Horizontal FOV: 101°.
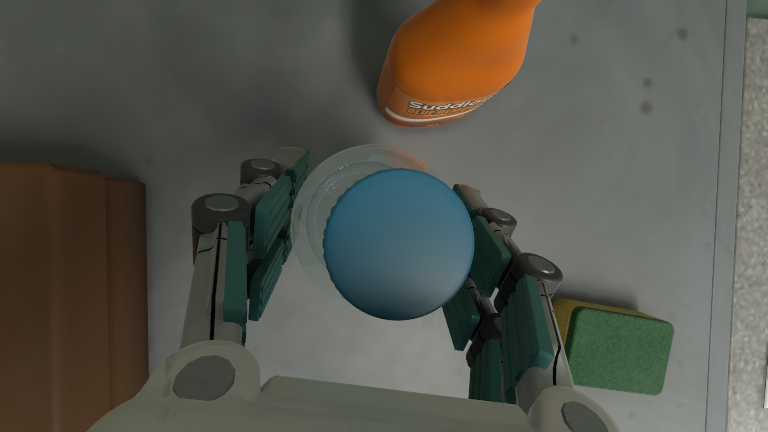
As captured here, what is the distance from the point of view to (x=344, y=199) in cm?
7.5

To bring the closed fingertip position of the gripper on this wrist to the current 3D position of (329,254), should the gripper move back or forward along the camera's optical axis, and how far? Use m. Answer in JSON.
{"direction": "back", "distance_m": 0.073}

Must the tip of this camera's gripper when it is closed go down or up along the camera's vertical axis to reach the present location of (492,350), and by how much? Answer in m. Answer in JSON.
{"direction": "down", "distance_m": 0.039}

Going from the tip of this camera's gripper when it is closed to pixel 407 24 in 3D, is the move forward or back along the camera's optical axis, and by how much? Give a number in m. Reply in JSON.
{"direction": "forward", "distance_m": 0.023}

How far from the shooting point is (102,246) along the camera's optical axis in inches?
7.56

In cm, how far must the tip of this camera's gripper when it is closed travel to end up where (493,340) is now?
6.9

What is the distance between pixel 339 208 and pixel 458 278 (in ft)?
0.112

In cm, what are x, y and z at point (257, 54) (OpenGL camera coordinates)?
(-10.0, 12.7, -25.0)

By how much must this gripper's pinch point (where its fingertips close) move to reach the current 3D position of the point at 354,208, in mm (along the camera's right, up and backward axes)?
(-2, 7, 73)

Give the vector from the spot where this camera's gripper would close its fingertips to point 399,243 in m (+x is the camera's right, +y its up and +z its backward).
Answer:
(0.009, -0.002, 0.071)

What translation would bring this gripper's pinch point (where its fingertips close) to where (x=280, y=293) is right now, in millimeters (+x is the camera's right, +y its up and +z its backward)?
(-79, -58, -109)

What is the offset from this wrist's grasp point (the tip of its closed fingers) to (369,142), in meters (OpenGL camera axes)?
(-0.007, 0.066, -0.116)

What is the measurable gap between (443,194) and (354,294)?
0.033m

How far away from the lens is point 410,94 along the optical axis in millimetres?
192

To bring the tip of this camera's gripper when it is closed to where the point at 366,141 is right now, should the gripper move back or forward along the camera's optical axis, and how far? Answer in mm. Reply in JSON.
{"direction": "forward", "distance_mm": 115}

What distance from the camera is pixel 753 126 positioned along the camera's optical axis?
1.152ft

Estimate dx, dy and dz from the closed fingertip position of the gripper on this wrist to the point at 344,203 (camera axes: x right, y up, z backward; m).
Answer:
(-0.005, 0.008, 0.073)

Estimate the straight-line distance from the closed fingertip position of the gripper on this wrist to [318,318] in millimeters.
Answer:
148

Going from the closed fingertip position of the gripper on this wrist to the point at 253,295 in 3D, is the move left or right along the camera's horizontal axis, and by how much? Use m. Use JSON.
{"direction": "left", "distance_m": 0.040}

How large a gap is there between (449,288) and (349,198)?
3.3 cm
